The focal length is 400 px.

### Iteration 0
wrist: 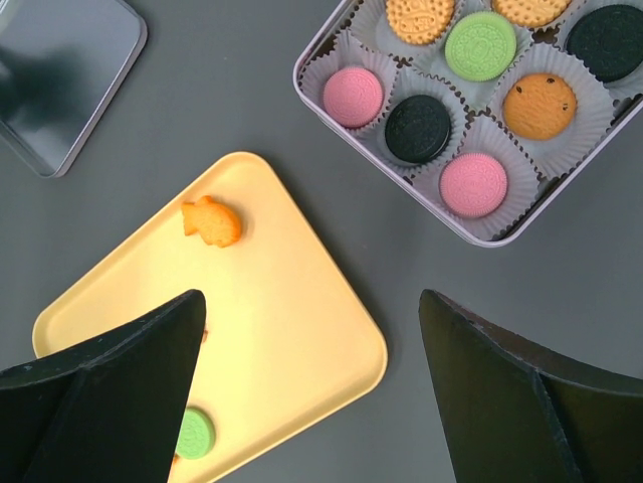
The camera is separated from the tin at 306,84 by 28 cm.

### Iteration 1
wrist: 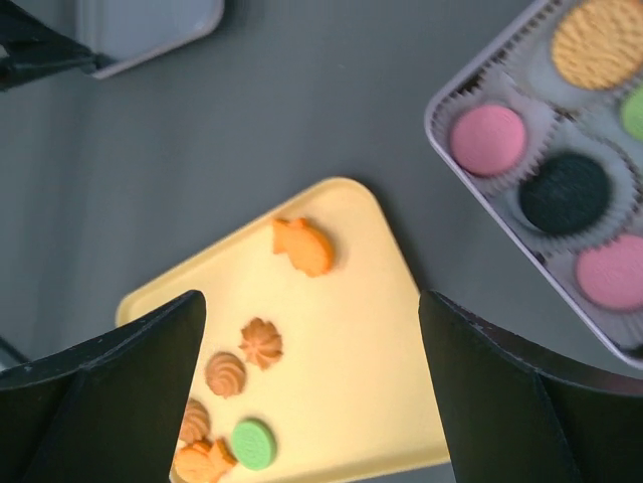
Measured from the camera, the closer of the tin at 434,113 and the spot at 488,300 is the tin at 434,113.
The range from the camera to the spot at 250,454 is 35 cm.

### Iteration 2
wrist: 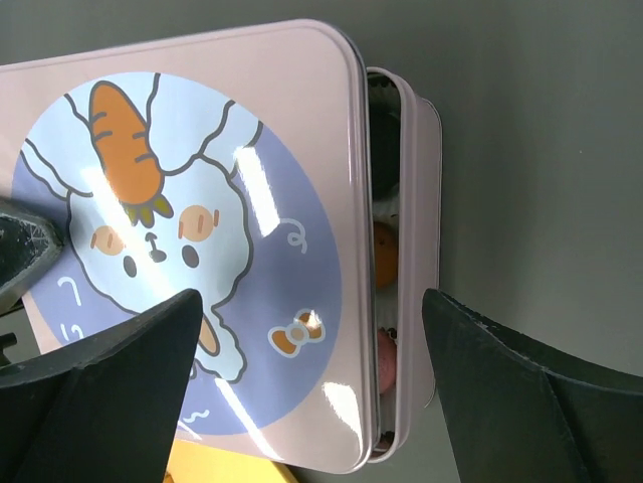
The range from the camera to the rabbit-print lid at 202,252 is 15 cm.

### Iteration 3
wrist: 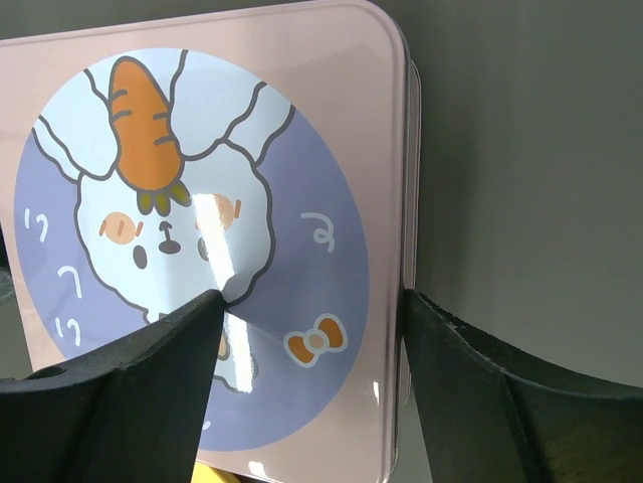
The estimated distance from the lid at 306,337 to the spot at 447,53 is 13 cm.
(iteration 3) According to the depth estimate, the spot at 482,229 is 17 cm from the camera.
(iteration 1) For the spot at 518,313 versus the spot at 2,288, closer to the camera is the spot at 518,313.

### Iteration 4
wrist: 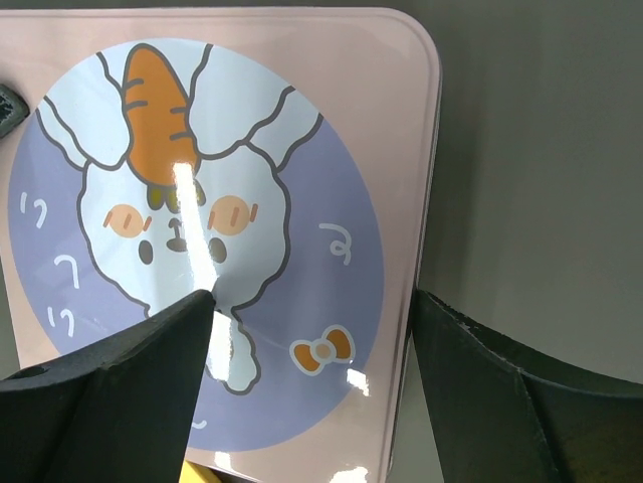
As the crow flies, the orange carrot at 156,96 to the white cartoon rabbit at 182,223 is 5 cm.
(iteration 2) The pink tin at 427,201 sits 18 cm from the camera.
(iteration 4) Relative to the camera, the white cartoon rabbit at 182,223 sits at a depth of 15 cm.
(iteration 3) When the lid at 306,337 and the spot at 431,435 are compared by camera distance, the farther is the lid at 306,337.
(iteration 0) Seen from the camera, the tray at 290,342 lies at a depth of 32 cm.
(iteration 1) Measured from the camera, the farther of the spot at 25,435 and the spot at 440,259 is the spot at 440,259.
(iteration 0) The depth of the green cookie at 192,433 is 34 cm.
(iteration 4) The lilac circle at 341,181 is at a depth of 13 cm.
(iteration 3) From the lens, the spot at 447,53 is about 17 cm away.
